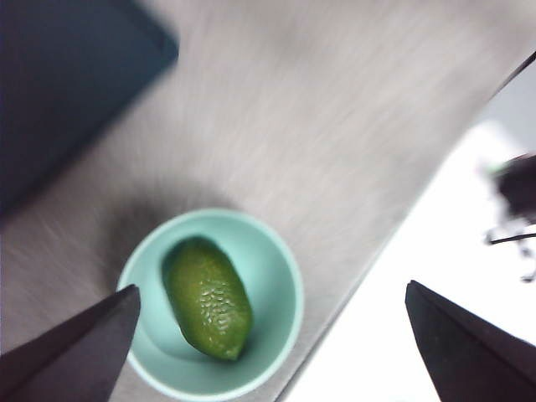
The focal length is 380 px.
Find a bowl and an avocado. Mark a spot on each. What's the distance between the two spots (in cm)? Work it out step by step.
Bowl: at (276, 277), depth ≈ 27.7 cm
Avocado: at (208, 296), depth ≈ 25.5 cm
Difference in the image plane ≈ 4.7 cm
Depth difference = 27.7 − 25.5 = 2.2 cm
Straight-line distance = √(difference in the image plane² + depth difference²) = √(4.7² + 2.2²) = 5.2 cm
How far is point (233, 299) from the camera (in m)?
0.26
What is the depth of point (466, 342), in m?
0.09
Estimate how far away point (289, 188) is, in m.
0.33
